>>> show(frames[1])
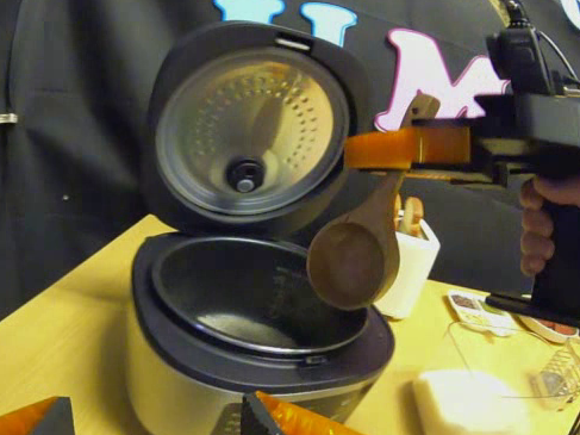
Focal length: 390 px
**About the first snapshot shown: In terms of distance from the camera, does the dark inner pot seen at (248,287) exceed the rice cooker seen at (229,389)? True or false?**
True

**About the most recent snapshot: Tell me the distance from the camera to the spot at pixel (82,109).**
0.790m

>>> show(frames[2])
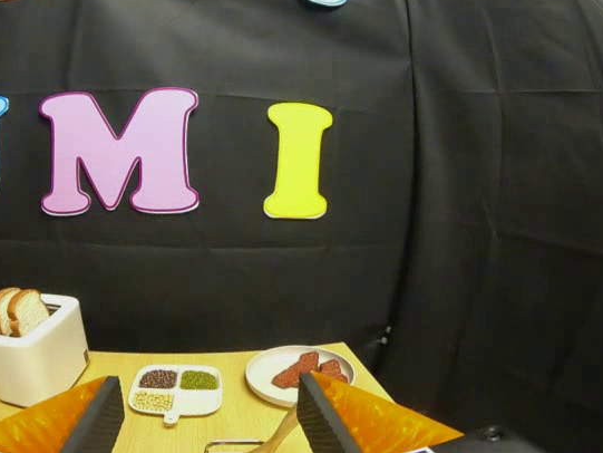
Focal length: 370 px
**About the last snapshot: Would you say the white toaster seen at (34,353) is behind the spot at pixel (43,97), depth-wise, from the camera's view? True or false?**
False

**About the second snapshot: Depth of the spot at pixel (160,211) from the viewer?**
0.729m

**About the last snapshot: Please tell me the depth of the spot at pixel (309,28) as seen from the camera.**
0.849m

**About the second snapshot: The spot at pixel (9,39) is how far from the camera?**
0.513m

